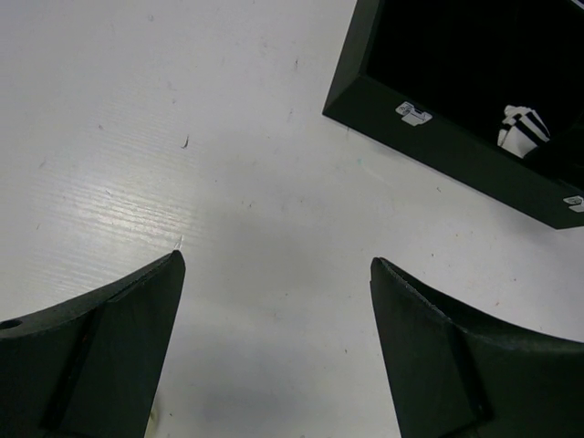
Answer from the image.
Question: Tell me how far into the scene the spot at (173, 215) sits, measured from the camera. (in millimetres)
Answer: 305 millimetres

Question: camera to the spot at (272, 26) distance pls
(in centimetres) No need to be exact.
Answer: 37 centimetres

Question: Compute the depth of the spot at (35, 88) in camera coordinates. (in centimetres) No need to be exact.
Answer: 28 centimetres

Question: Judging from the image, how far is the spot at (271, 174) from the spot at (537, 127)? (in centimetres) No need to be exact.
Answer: 29 centimetres

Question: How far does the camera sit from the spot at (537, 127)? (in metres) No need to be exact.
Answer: 0.38 metres

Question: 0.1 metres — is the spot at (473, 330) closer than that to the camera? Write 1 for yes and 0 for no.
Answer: 1

